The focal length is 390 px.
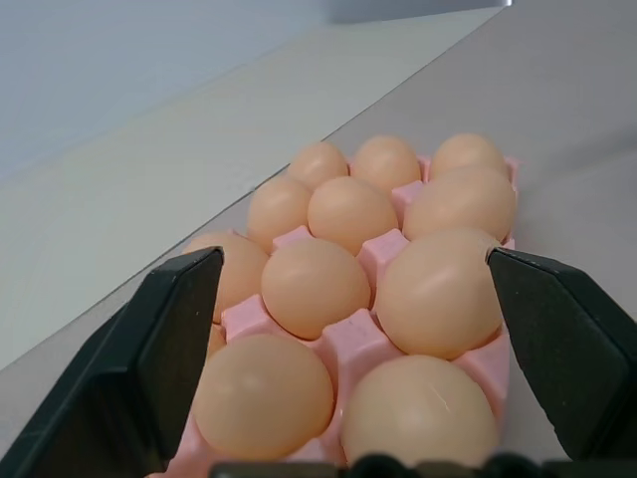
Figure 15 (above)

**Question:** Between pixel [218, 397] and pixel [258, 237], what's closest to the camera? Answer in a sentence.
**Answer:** Pretty sure it's pixel [218, 397].

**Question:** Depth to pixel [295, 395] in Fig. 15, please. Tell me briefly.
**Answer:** Depth: 116 millimetres.

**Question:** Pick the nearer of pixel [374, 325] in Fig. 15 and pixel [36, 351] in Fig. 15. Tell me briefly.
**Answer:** Closer: pixel [374, 325] in Fig. 15

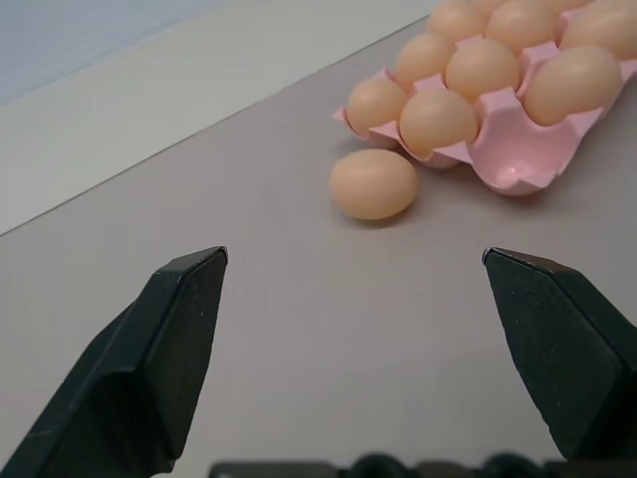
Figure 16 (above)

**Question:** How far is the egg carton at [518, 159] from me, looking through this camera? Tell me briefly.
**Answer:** 213 millimetres.

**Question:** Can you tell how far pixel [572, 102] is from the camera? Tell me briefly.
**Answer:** 198 millimetres or so.

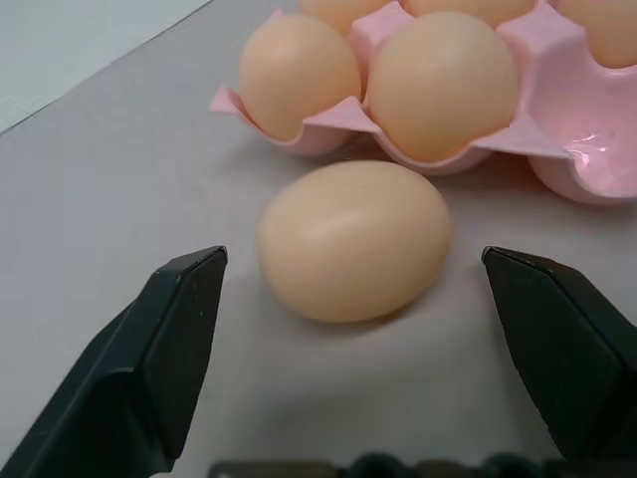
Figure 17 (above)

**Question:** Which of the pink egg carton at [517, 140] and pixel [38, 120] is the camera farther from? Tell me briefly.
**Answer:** Pixel [38, 120], I'd say.

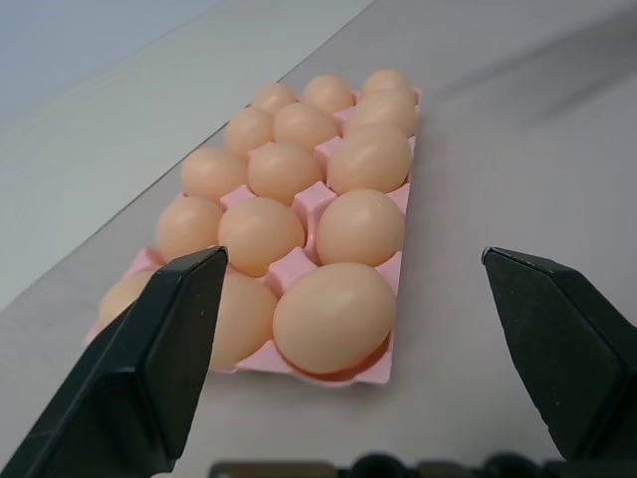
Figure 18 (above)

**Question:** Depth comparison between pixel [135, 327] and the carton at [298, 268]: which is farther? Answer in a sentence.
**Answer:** It would be the carton at [298, 268].

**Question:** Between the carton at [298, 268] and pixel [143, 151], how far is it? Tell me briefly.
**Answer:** 263 millimetres or so.

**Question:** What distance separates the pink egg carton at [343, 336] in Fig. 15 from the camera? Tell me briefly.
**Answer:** 133 millimetres or so.

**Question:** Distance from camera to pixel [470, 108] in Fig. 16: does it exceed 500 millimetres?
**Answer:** no

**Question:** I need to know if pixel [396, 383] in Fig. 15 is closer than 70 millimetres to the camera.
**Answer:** no

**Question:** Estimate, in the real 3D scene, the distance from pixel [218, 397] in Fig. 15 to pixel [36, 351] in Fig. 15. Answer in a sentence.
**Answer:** The distance is about 174 millimetres.

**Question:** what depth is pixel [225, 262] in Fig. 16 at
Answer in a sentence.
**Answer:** The camera is 103 millimetres from pixel [225, 262] in Fig. 16.

